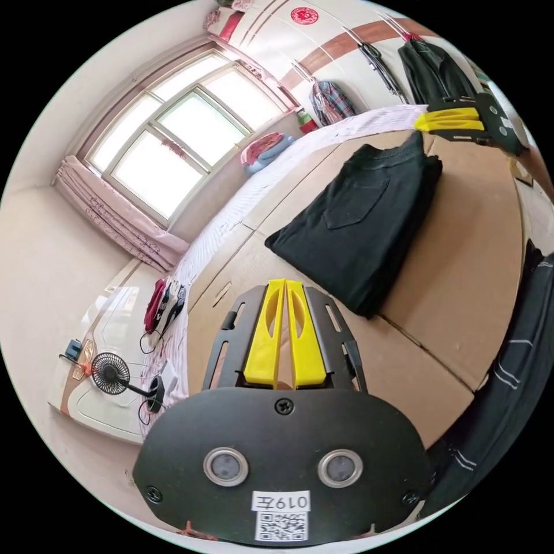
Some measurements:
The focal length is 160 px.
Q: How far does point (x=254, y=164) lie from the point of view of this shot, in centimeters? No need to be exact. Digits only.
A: 211
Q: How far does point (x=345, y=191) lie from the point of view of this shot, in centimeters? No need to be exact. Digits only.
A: 41
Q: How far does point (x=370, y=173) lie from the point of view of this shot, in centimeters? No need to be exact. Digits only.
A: 36
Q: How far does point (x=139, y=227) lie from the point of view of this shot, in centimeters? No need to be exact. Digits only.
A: 200
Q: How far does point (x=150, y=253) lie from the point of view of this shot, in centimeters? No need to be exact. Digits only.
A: 225
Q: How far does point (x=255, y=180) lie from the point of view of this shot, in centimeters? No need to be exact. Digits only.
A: 191
